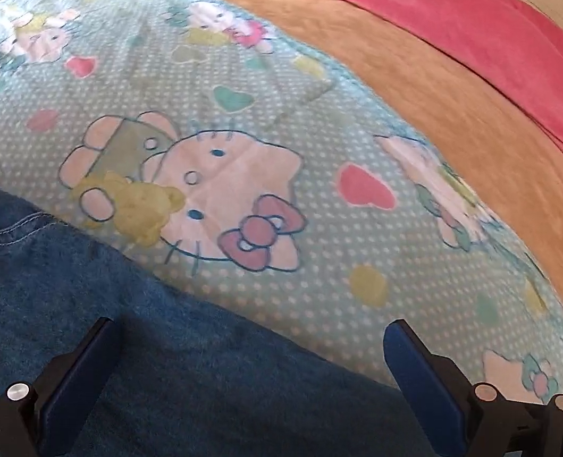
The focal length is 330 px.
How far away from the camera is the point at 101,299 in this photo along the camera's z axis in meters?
0.10

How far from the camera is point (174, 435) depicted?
0.09 m

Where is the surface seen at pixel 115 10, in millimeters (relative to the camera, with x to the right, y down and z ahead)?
(-156, -216, 235)

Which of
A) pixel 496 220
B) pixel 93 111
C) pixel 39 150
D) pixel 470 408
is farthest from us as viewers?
pixel 496 220

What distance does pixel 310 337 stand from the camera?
12.7 cm

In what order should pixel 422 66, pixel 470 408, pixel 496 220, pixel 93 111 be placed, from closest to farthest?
1. pixel 470 408
2. pixel 93 111
3. pixel 496 220
4. pixel 422 66

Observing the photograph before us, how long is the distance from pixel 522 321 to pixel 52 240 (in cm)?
25.3

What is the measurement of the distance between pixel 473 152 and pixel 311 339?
217mm

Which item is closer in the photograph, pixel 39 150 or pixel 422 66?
pixel 39 150

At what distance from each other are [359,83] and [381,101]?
2.3cm

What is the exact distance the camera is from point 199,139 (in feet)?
0.55

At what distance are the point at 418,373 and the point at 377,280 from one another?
0.07m

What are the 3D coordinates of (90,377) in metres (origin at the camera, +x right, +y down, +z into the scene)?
(-0.055, 0.044, 0.075)

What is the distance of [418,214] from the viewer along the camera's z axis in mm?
175

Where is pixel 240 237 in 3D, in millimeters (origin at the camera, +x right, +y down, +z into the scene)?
(-18, 4, 143)

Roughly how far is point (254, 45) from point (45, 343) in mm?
246

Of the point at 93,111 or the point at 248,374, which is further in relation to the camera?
the point at 93,111

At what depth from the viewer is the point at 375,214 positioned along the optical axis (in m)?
0.17

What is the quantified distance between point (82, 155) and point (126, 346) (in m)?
0.11

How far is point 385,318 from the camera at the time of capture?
13.9 cm

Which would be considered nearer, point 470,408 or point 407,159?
point 470,408

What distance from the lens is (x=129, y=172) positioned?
5.84 inches

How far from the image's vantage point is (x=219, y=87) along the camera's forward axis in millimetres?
195
